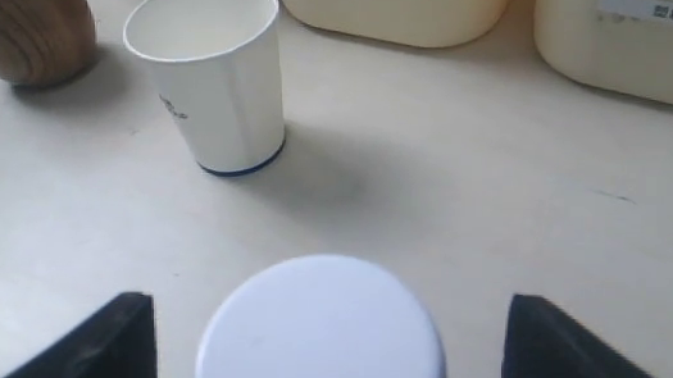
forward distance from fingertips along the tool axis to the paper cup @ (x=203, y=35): 244mm
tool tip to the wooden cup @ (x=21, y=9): 331mm
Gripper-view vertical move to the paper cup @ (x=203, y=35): Up
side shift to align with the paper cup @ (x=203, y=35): Left: 68mm
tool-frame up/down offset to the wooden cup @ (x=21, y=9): Up: 30mm
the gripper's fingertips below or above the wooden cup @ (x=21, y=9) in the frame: Below
